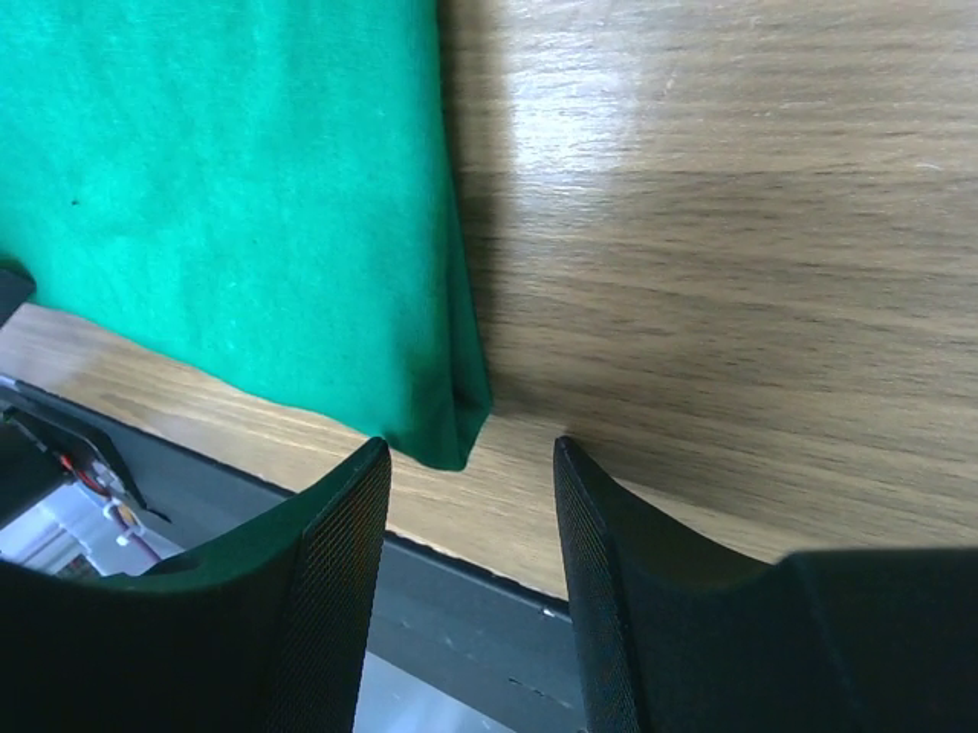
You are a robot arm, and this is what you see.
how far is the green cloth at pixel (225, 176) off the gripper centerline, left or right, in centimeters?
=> left 5.7 cm
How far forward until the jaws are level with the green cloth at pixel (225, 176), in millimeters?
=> approximately 45 mm
